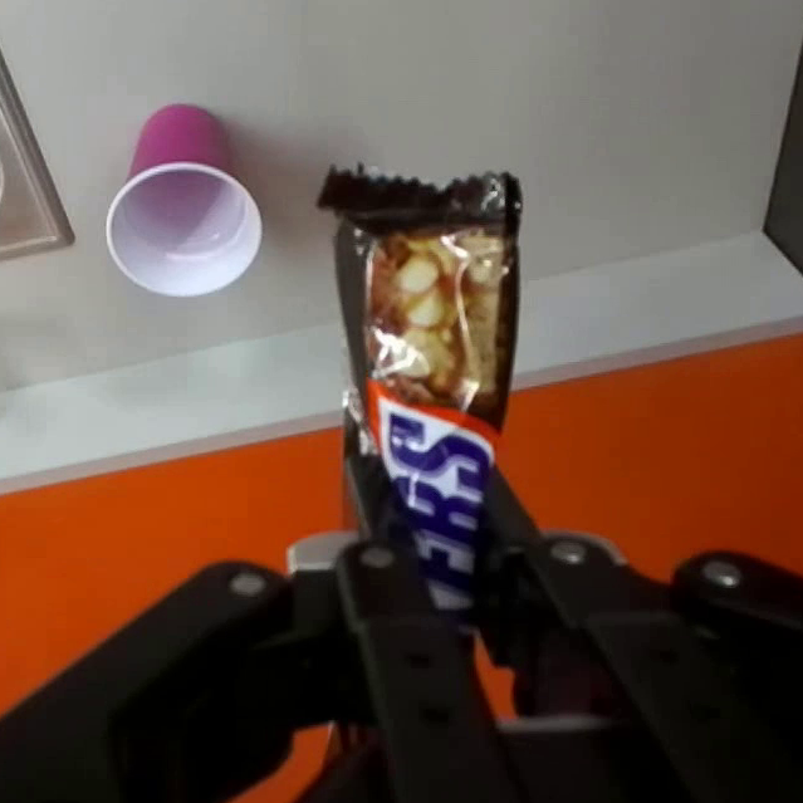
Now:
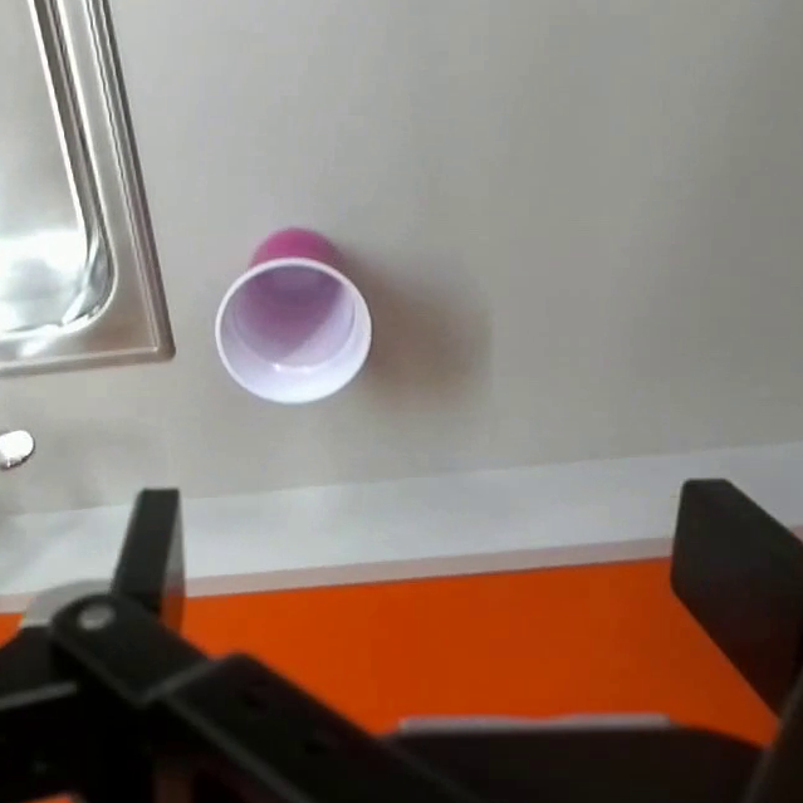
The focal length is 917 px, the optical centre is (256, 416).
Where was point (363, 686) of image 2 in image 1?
[290, 543]
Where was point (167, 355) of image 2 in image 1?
[67, 241]
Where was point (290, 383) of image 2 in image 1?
[189, 273]
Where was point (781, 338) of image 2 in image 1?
[664, 157]
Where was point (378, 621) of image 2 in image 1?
[300, 477]
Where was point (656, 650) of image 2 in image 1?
[547, 478]
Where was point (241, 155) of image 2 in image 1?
[107, 33]
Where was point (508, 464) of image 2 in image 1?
hidden
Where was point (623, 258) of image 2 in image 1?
[509, 96]
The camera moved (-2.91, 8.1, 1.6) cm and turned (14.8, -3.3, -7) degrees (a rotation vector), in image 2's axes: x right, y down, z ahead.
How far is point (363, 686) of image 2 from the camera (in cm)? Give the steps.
Same point in image 1: (290, 543)
Lens distortion: small
Without the rotation = (290, 543) rotated by (-14.8, 3.3, 7) degrees = (315, 807)
Disparity in y = 807 - 686 = 121 px
Pixels from centre = 807 - 416 = 391 px
Depth = (focal length × move down - pixels from centre × move ahead) / disparity = (917 × 8.1 - 391 × 1.6) / 121 = (7427.7 - 625.6) / 121 = 6802.1 / 121 = 56.2 cm
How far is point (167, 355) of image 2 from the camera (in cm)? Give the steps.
Same point in image 1: (67, 241)
Lens distortion: small
Without the rotation = (67, 241) rotated by (-14.8, 3.3, 7) degrees = (132, 462)
Disparity in y = 462 - 355 = 107 px
Pixels from centre = 462 - 416 = 46 px
Depth = (focal length × move down - pixels from centre × move ahead) / disparity = (917 × 8.1 - 46 × 1.6) / 107 = (7427.7 - 73.6) / 107 = 7354.1 / 107 = 68.7 cm
